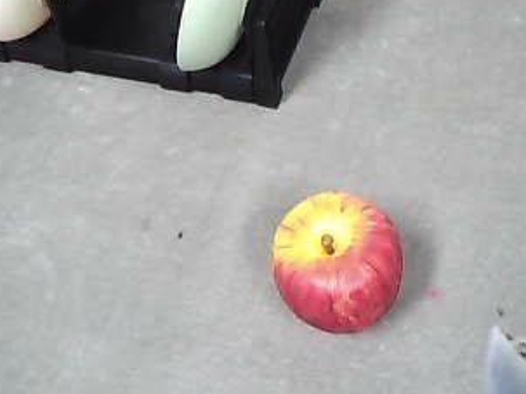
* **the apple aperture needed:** 68 mm
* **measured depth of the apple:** 397 mm
